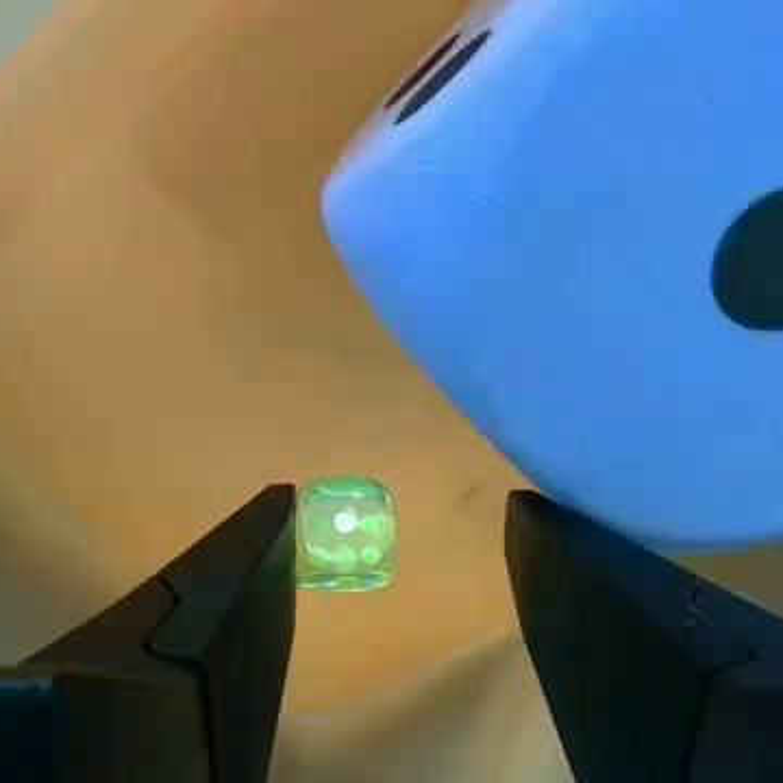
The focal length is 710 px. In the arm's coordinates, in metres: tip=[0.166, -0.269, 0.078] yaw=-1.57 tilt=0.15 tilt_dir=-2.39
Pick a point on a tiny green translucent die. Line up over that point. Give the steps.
Tiny green translucent die: at (346, 536)
Going straight down, the gripper lands at: (347, 342)
Gap right in the image ≈ -0.009 m
Gap up in the image ≈ -0.001 m
Image right, in the arm's axes = (cos(yaw), sin(yaw)) = (cos(-1.57), sin(-1.57)) = (0.001, -1.000)
Image up, in the arm's axes = (-sin(yaw), cos(yaw)) = (1.000, 0.001)
Move = gap right * image right + gap up * image up = -0.009 * (0.001, -1.000) + (-0.001) * (1.000, 0.001) = (-0.001, 0.009) m
Goal = tip + move = (0.166, -0.269) + (-0.001, 0.009) = (0.165, -0.260) m
Length of the move = sqrt((-0.001)^2 + 0.009^2) = 0.009 m
Lined up before moving (within 0.02 m)? 0.009 < 0.02, so yes
